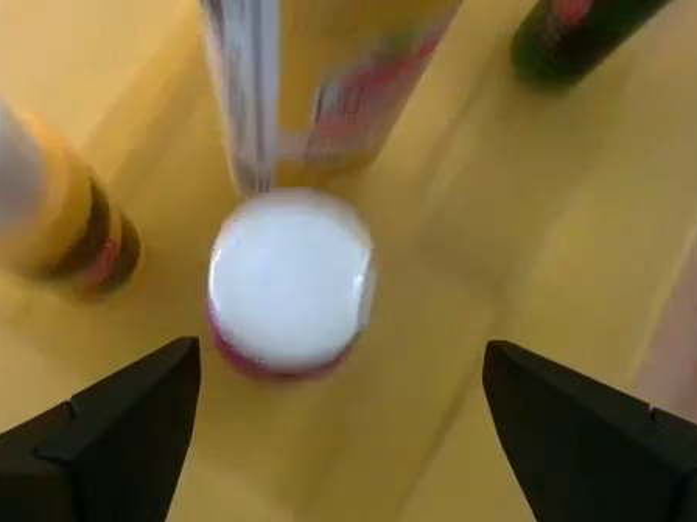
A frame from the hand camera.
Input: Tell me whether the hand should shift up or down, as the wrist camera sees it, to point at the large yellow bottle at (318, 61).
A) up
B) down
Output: A
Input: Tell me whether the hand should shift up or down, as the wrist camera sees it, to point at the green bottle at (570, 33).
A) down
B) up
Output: B
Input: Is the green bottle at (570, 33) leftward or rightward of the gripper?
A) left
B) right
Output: B
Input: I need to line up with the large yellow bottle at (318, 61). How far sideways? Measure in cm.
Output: left: 0.7 cm
